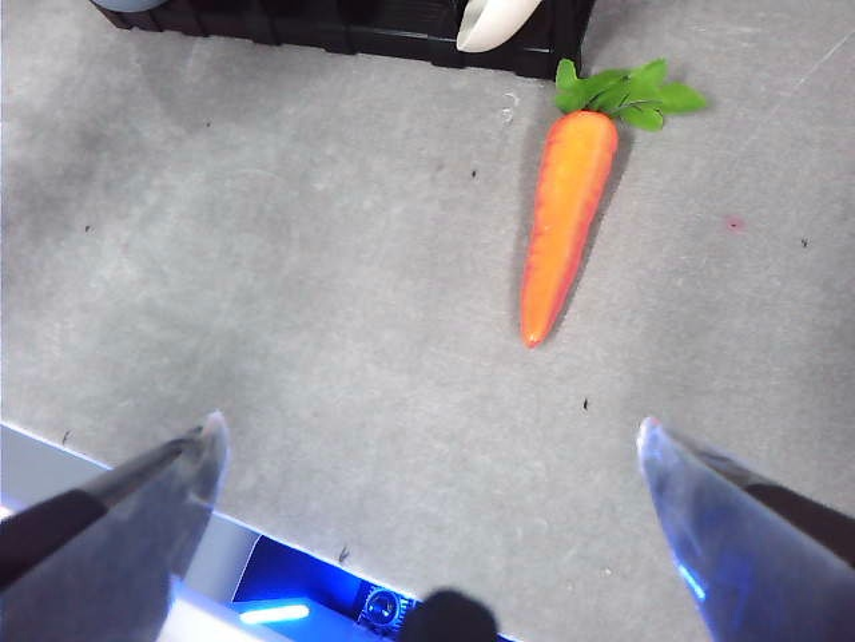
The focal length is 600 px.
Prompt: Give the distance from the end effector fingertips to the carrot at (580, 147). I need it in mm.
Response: 256

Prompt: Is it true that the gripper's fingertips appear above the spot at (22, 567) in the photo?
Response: yes

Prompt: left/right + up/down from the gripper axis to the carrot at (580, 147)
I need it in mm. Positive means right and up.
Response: 82, 39

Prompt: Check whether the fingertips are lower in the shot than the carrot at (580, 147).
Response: yes

